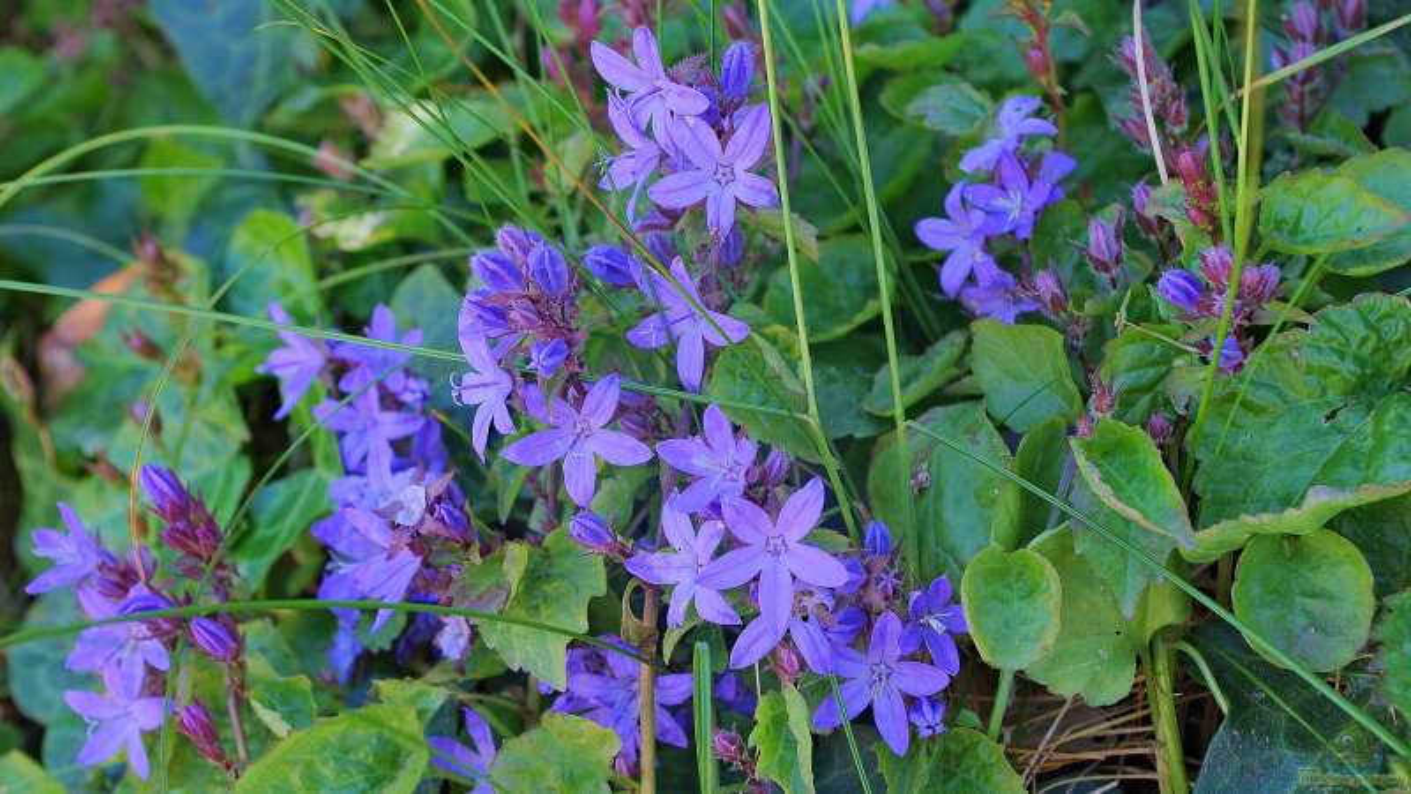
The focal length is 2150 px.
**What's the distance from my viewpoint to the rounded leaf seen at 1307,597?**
46 cm

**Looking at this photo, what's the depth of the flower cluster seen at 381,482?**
54 cm

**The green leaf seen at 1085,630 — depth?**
47 cm

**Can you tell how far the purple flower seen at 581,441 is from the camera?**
47 cm

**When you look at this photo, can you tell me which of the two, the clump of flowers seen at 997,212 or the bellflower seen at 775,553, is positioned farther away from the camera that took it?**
The clump of flowers

